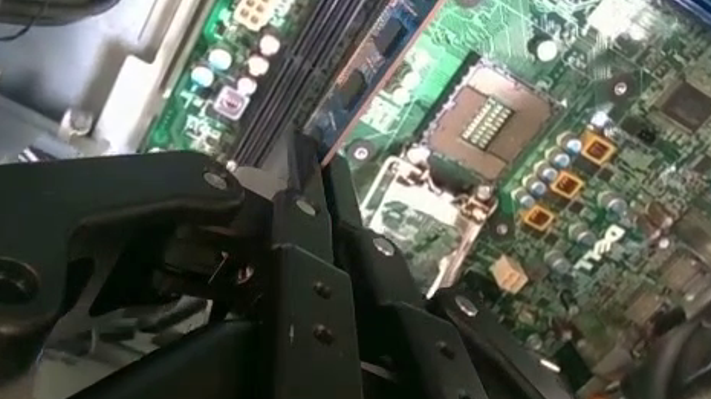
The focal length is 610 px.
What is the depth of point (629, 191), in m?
0.260
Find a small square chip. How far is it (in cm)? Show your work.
Pixel: (690, 106)
Endpoints: (676, 123), (699, 89)
Span in the image = sqrt((699 - 676)**2 + (123 - 89)**2) = 41 px
True span ~ 1.5 cm
Distance = focal length * true span / span in the image = 610 * 1.5 / 41 = 22.3 cm
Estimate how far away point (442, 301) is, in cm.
11.4
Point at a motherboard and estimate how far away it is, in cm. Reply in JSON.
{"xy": [517, 17], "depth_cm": 22.7}
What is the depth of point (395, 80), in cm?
23.8
